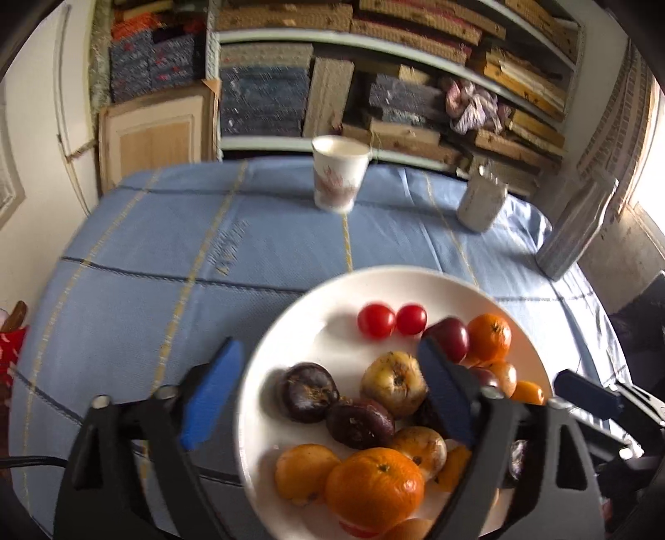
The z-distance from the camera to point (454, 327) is 17 cm.
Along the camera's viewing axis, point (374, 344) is 20 cm out.
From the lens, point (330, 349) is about 19 cm away.
